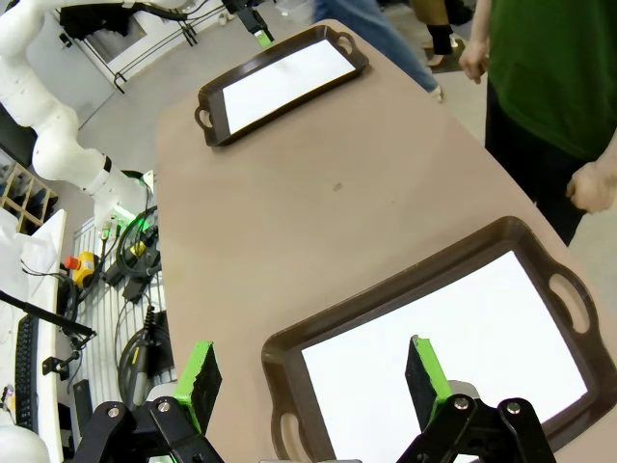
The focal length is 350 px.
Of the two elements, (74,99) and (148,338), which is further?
(74,99)

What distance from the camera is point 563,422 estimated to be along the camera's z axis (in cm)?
28.2

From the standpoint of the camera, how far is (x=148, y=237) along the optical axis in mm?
872

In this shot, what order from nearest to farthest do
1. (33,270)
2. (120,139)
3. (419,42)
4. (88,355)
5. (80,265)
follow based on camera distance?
(88,355) < (80,265) < (33,270) < (419,42) < (120,139)

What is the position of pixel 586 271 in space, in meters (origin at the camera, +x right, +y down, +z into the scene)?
(1.107, 0.118, 1.078)

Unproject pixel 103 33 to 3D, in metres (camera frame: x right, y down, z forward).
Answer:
(-2.720, -2.749, 3.409)

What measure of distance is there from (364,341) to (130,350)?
0.598 metres

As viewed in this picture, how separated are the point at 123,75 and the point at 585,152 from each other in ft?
16.869

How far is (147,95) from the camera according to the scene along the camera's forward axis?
3401mm

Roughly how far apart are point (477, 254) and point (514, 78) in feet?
1.171

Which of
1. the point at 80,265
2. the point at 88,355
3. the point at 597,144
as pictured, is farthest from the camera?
the point at 80,265

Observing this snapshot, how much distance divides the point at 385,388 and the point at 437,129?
0.419m

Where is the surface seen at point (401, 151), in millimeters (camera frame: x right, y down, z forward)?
(151, -149, 549)

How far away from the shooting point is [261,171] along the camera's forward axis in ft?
2.114

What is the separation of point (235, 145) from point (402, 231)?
420 millimetres

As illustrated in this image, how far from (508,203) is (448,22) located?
6.407 feet

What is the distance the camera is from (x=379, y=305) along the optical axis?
1.431 feet

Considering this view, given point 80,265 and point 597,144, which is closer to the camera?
point 597,144

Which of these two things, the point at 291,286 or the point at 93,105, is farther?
the point at 93,105

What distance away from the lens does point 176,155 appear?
787mm

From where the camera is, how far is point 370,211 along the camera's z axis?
0.516m

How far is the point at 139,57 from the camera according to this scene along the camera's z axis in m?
3.892

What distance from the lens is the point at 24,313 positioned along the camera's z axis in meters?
0.887
